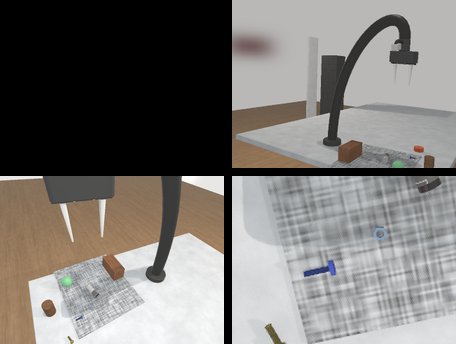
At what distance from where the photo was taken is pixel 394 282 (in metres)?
0.461

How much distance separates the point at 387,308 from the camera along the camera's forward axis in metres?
0.466

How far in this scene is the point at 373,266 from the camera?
1.506 ft

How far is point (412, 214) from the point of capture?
1.470 ft
